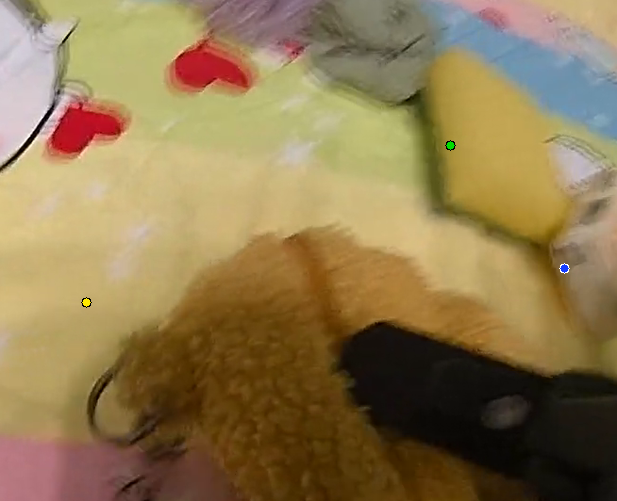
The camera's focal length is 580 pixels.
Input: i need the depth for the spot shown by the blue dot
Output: The distance from the camera to the spot shown by the blue dot comes out to 0.228 m.
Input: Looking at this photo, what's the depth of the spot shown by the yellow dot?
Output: The range from the camera to the spot shown by the yellow dot is 0.173 m.
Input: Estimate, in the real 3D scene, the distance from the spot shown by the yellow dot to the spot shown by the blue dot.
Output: The spot shown by the yellow dot and the spot shown by the blue dot sit about 0.187 m from each other.
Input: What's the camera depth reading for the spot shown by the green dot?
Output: Measured from the camera, the spot shown by the green dot is 0.245 m away.
